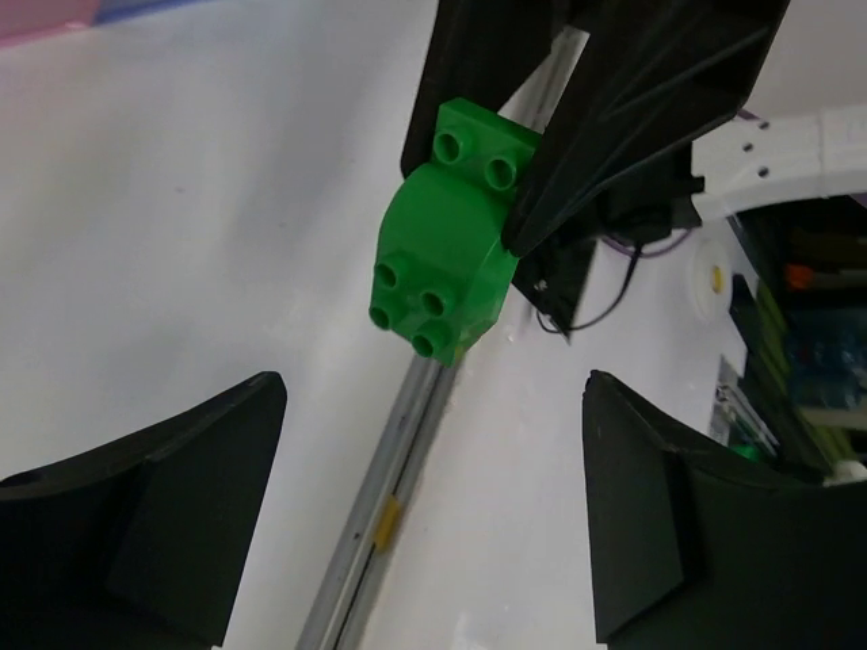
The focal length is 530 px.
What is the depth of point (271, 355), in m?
0.33
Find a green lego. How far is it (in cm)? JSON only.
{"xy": [443, 270], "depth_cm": 14.1}
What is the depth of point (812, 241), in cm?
374.3
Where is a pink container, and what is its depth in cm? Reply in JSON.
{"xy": [25, 27], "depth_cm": 24.6}
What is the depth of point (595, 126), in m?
0.12
